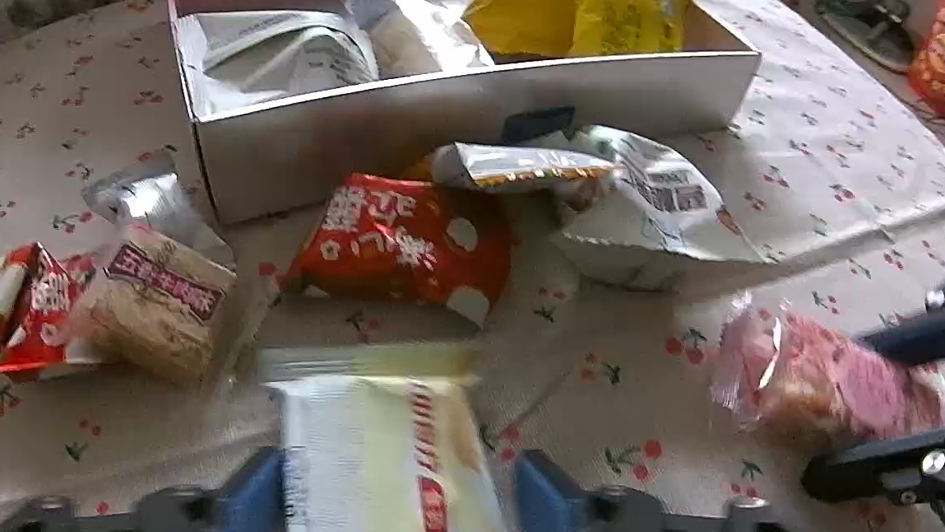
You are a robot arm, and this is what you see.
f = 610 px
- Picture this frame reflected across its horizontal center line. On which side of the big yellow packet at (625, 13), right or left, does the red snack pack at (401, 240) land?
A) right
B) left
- B) left
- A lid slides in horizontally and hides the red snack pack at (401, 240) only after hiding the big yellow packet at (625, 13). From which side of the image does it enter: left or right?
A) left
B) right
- B) right
